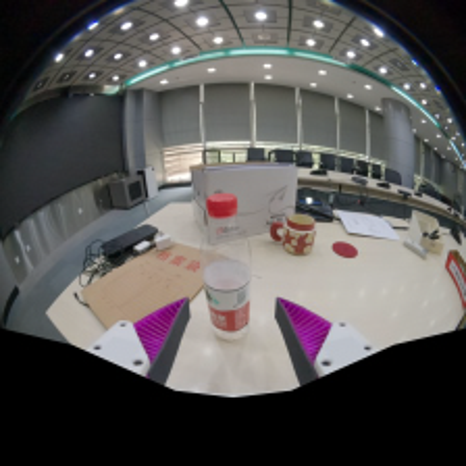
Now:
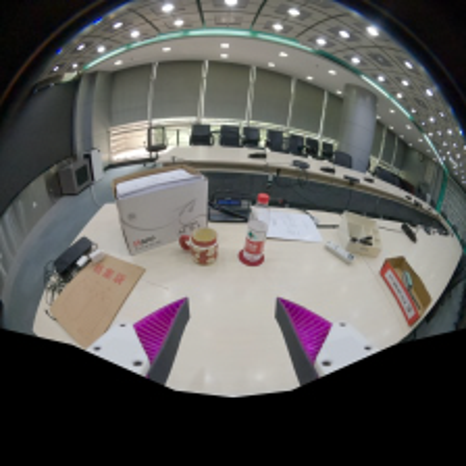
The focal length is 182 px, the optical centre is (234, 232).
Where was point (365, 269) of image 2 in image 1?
[434, 262]
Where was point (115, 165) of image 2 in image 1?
[170, 185]
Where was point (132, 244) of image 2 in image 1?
[213, 231]
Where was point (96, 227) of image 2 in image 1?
[161, 220]
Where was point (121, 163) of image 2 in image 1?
[176, 184]
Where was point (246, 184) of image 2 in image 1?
hidden
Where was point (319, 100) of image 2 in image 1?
[362, 120]
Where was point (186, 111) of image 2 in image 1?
[239, 134]
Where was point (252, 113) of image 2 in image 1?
[304, 136]
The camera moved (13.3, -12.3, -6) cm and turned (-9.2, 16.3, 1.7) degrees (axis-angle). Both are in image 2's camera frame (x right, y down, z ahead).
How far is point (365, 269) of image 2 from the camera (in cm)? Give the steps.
Match in image 1: (434, 262)
Lens distortion: too large to triangulate
Depth by eye: about 59.9 cm
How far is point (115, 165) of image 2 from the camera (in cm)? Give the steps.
Match in image 1: (170, 185)
Lens distortion: too large to triangulate
Depth by eye: about 403.3 cm
